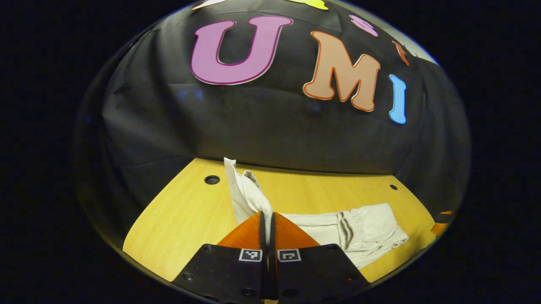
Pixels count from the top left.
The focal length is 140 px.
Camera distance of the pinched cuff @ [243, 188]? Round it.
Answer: approximately 16 cm
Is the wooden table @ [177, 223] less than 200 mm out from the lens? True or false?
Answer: false
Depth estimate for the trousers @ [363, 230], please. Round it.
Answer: approximately 25 cm
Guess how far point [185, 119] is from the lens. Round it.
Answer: approximately 39 cm
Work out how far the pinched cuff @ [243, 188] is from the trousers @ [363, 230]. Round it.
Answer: approximately 36 cm
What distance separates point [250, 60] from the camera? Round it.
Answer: approximately 29 cm
